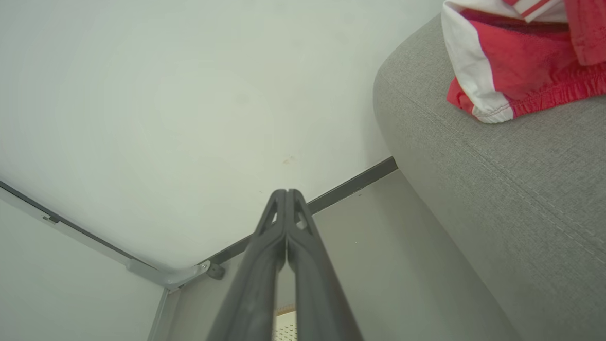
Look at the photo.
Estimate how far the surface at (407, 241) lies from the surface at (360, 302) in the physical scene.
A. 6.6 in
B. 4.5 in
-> A.
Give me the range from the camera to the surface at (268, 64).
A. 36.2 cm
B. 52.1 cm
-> B.
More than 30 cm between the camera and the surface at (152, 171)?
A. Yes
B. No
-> A.
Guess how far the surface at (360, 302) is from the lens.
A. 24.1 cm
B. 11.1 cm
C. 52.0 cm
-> C.
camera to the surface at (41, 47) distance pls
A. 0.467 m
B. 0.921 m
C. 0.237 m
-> A.
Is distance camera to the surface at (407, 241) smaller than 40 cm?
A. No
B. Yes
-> A.
